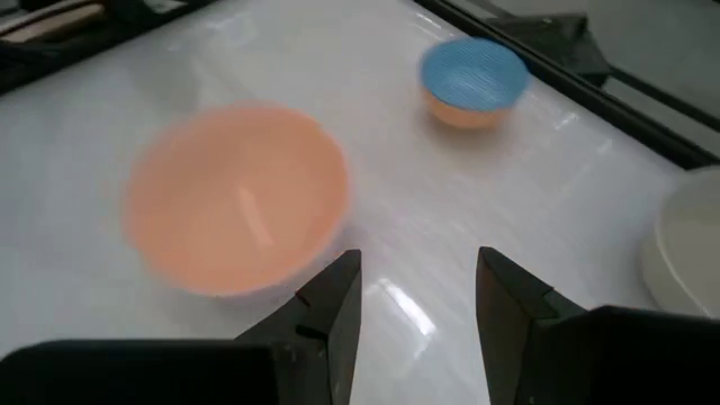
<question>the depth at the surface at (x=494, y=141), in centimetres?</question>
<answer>43.6</answer>
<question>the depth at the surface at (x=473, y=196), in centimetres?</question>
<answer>39.7</answer>
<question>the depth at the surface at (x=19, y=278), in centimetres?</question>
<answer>39.1</answer>
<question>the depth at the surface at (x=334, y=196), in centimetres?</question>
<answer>33.4</answer>
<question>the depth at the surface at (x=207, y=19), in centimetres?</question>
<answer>61.3</answer>
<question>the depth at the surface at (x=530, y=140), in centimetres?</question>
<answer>43.2</answer>
